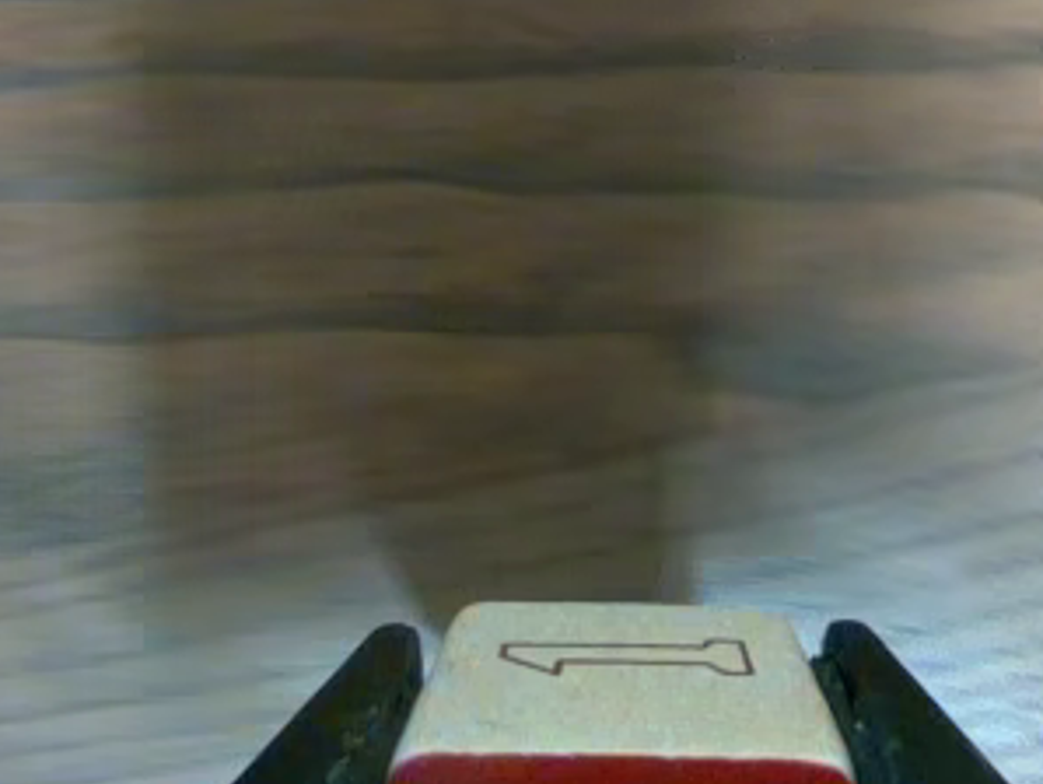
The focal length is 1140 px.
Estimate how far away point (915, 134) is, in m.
0.123
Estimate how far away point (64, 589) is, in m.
0.118
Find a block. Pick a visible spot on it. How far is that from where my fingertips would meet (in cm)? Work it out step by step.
Where the fingertips would meet: pixel (589, 693), depth ≈ 9.5 cm
Block: pixel (617, 775), depth ≈ 7.1 cm
Ahead = object depth − fingertip depth = 7.1 − 9.5 = -2.4 cm
Right of the fingertips ≈ 0.2 cm
Down from the fingertips ≈ -0.4 cm
Distance = √(ahead² + right² + down²) = √((-2.4)² + 0.2² + (-0.4)²) = 2.4 cm
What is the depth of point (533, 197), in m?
0.119
